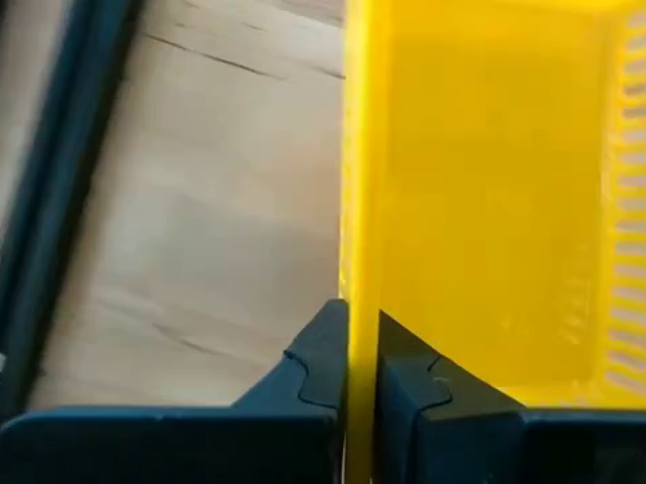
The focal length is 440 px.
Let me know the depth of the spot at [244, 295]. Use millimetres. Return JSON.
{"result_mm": 190}
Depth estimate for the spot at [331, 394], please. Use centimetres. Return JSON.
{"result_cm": 6.1}
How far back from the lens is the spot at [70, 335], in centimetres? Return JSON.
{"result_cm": 18.7}
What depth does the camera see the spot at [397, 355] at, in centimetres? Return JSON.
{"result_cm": 7.4}
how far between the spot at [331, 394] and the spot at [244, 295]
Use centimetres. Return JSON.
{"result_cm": 13.3}
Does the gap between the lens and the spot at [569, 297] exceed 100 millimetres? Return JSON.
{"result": true}
